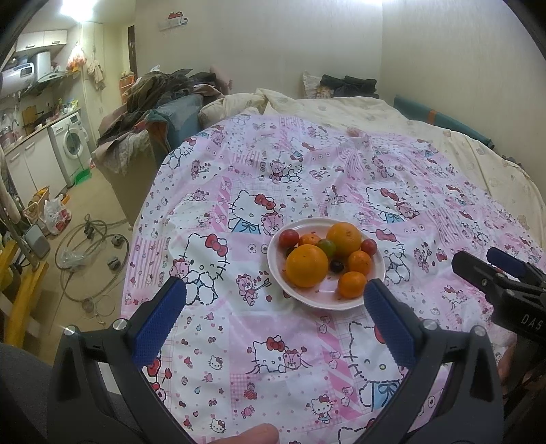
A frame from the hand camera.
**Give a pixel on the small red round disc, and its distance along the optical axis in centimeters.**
not in the image

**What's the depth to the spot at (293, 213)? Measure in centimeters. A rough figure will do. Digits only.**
43

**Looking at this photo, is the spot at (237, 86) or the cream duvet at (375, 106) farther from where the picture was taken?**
spot at (237, 86)

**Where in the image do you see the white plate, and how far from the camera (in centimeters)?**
(341, 301), 28 cm

